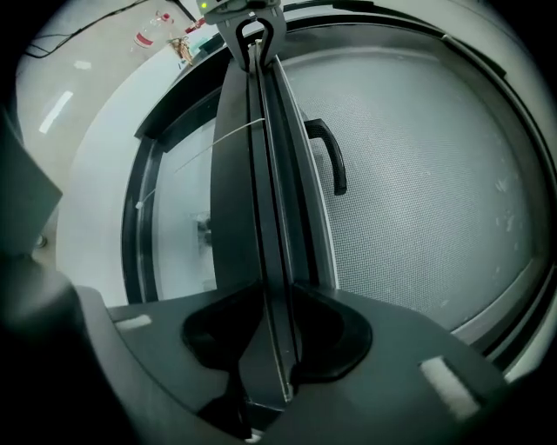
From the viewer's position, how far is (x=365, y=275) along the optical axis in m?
0.155

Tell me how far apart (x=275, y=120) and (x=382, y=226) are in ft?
0.650

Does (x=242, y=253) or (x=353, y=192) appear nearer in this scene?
(x=242, y=253)

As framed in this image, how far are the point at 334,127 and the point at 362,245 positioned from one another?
20.5 centimetres

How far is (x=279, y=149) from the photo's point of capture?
0.124m

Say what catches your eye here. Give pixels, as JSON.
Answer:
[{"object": "black window handle", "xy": [331, 156]}, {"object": "mesh", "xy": [419, 191]}]

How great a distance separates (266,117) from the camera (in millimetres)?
133

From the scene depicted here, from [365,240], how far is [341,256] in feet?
0.135

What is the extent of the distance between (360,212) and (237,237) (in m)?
0.164

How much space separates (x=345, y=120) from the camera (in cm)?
20.0

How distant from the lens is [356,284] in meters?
0.154

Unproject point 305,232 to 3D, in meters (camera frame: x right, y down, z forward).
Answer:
(0.023, 0.014, 0.108)

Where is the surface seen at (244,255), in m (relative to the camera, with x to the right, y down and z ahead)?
(-0.031, 0.036, 0.115)

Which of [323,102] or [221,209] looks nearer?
[221,209]

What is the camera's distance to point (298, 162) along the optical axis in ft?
0.383

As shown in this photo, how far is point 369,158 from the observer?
0.177m

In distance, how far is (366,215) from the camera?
16.6 centimetres
